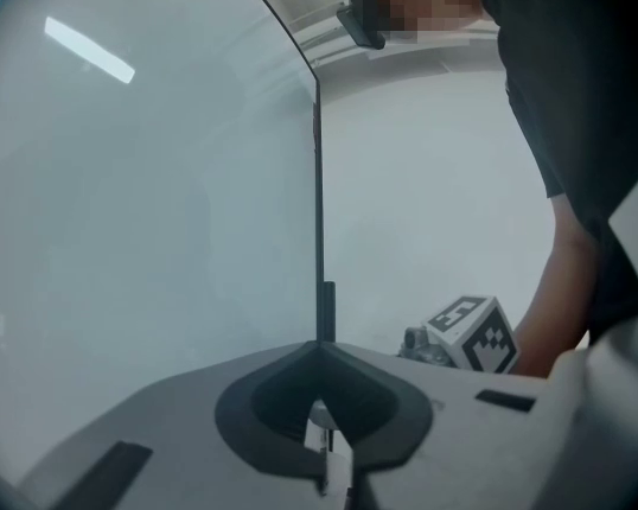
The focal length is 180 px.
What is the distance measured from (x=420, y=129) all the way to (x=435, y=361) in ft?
3.591

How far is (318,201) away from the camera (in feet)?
0.939

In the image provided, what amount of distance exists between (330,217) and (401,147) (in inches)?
20.85

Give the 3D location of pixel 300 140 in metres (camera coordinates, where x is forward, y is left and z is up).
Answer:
(0.277, 0.031, 0.198)

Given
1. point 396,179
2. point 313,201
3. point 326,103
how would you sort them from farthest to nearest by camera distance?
point 326,103
point 396,179
point 313,201

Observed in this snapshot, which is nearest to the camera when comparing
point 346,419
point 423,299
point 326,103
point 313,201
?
point 346,419

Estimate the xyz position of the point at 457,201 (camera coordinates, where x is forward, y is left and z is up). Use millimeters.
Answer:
(644, -596, 232)

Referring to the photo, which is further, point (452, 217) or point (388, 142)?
point (388, 142)

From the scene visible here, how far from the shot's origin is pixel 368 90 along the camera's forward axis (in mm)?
978

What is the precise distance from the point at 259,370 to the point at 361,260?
72.6 centimetres

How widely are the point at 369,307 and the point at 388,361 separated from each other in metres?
0.673

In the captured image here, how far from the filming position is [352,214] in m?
0.822

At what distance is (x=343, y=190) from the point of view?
2.859 ft

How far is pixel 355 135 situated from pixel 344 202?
454 mm

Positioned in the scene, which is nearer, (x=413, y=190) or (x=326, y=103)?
(x=413, y=190)

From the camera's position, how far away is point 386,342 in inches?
25.59

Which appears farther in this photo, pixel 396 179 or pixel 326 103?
pixel 326 103

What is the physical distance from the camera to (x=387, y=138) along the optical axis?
840 millimetres

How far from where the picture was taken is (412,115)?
2.650ft

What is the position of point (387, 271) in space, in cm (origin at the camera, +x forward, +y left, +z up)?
(70.9, -28.1, -6.6)

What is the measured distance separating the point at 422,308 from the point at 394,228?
35.2 cm

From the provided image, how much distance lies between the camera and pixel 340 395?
0.264ft

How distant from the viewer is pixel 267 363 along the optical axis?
7.5cm
